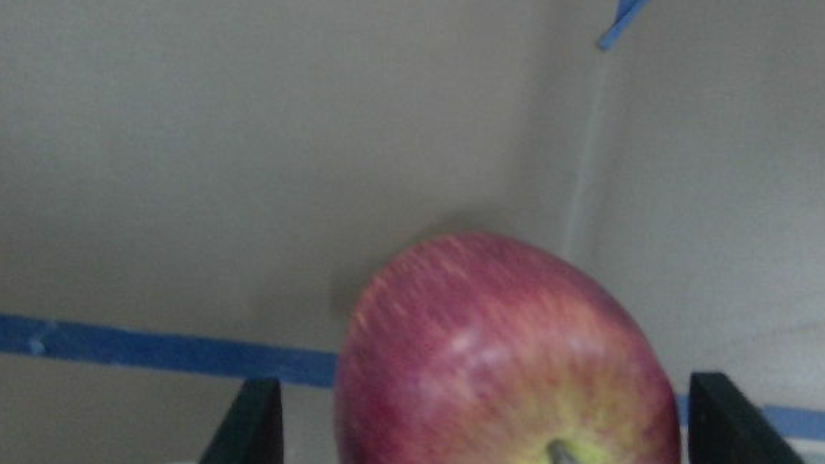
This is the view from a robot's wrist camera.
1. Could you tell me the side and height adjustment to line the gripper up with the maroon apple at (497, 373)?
0.1 cm right and 1.6 cm up
